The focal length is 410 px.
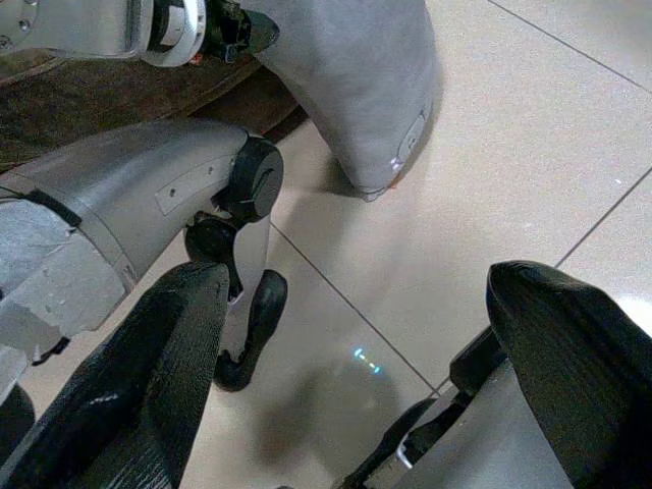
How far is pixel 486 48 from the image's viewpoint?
2.387 ft

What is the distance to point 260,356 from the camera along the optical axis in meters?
0.657

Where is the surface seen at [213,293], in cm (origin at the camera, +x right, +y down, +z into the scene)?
(-2.4, 1.1, 9.1)

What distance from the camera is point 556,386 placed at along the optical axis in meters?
0.077

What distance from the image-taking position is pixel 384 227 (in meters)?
0.668

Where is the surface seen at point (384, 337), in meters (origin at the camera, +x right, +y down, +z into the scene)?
(0.090, 0.143, 0.627)

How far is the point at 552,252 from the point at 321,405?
40.7 cm

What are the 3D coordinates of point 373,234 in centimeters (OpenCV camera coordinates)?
(7.8, -1.2, 66.8)

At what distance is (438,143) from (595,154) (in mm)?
235

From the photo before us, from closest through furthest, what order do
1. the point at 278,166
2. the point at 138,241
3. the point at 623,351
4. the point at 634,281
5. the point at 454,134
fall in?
the point at 623,351, the point at 138,241, the point at 278,166, the point at 634,281, the point at 454,134

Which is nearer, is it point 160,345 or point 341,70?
point 160,345

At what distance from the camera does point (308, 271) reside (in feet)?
2.220

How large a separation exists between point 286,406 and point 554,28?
775 millimetres

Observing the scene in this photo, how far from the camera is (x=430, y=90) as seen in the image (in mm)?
585

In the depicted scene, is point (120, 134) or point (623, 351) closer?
point (623, 351)

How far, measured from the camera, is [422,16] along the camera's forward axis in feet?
1.546

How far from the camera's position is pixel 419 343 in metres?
0.612

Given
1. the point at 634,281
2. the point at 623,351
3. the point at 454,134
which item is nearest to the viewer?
the point at 623,351

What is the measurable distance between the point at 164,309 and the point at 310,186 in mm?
644

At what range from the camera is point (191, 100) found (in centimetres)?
51.6

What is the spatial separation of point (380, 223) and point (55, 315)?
0.516 meters

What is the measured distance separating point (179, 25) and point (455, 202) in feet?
1.669

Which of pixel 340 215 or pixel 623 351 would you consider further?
pixel 340 215
